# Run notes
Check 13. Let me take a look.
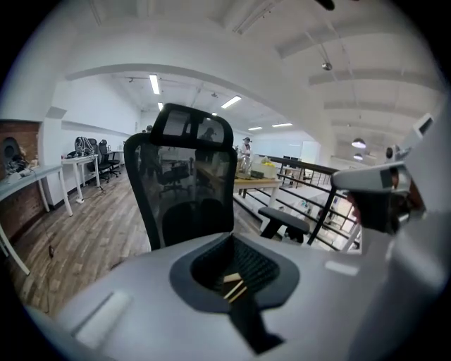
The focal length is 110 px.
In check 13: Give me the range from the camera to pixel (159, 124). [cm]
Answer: 28.9 cm.
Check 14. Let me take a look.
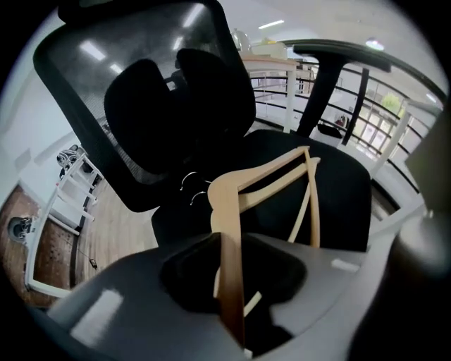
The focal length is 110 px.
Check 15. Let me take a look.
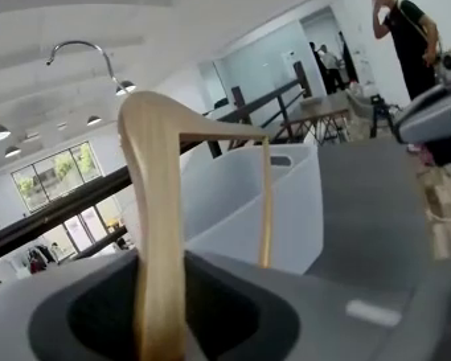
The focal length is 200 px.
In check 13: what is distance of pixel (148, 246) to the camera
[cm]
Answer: 82.2 cm.
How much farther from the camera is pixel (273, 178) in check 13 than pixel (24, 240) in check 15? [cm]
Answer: 78.6 cm.
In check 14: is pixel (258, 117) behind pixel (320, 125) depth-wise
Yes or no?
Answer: Yes.
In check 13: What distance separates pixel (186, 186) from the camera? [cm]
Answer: 43.2 cm.
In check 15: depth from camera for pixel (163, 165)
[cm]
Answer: 10.7 cm.
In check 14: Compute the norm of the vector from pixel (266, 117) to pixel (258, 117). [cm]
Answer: 10.9 cm.
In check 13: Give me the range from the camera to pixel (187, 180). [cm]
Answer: 43.3 cm.
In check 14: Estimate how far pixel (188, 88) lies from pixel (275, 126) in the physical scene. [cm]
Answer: 137.4 cm.
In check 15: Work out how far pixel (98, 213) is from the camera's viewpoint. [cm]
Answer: 728.8 cm.
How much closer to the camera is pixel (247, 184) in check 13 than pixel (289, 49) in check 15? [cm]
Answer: 391.8 cm.
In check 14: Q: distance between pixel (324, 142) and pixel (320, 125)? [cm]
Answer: 20.1 cm.
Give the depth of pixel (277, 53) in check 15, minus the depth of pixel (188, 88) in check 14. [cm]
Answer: 480.8 cm.
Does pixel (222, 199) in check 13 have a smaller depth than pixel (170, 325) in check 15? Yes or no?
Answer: No.
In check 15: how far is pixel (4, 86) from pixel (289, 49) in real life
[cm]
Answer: 723.7 cm.
